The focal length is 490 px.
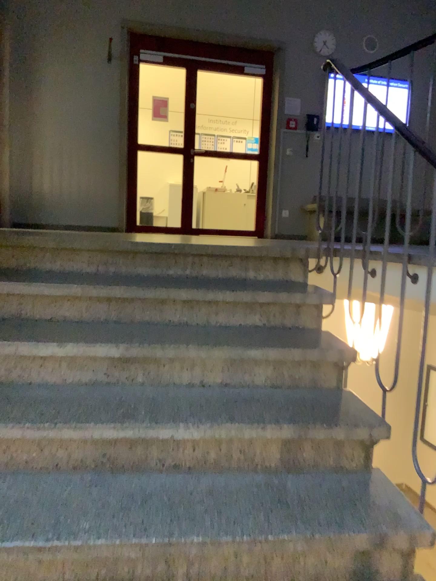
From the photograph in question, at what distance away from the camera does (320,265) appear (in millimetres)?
2400

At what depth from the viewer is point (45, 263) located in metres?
2.18

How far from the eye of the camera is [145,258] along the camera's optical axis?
2293 millimetres

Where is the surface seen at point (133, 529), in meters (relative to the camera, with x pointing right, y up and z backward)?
(-0.21, -0.61, -1.21)

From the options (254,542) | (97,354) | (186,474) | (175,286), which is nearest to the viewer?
(254,542)

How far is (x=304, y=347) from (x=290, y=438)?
17.5 inches

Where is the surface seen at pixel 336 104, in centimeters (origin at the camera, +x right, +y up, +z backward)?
(56, 84, -228)

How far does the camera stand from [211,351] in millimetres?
1774

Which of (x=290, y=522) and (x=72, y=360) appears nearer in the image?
(x=290, y=522)

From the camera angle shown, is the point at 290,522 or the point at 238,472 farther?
the point at 238,472

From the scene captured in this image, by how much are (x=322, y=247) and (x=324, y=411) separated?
97 cm

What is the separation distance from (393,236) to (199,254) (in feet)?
2.94

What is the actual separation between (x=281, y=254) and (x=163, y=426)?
115 cm

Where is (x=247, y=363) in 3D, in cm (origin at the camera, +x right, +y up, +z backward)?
(11, -29, -179)

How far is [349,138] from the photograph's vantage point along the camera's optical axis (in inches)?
89.9

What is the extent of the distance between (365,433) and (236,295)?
791mm

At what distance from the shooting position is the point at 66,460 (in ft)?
4.80

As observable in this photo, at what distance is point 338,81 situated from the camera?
228cm

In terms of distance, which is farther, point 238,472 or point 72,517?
point 238,472

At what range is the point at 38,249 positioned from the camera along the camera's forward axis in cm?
231

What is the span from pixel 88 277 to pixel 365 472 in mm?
1277

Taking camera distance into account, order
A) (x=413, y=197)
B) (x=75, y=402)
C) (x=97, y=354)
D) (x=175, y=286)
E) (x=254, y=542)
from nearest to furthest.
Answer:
(x=254, y=542) → (x=75, y=402) → (x=97, y=354) → (x=175, y=286) → (x=413, y=197)

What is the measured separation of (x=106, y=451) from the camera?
1.47m
